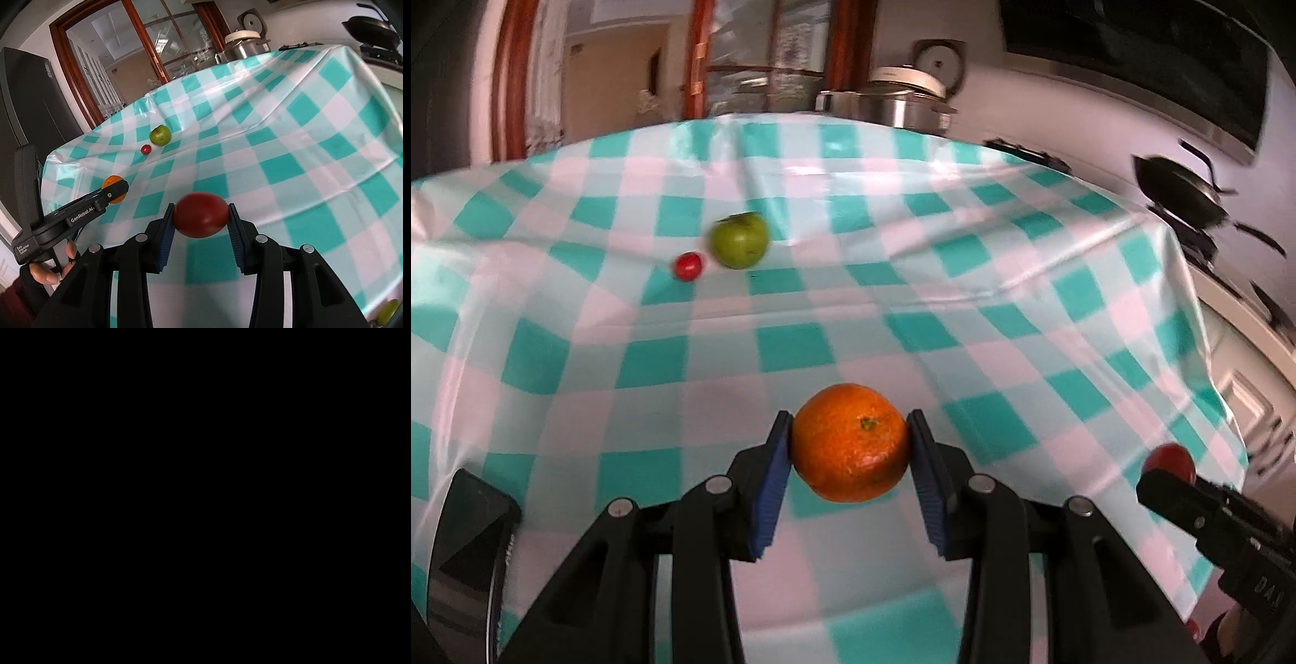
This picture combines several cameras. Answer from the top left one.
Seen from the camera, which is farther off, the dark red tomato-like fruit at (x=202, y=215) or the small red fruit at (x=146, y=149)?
the small red fruit
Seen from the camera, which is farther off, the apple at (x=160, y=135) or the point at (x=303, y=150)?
the apple at (x=160, y=135)
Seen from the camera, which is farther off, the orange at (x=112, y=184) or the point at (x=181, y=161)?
the point at (x=181, y=161)
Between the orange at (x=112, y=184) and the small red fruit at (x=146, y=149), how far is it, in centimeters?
30.6 cm
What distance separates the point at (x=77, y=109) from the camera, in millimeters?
994 mm
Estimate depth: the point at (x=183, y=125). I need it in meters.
0.508 m
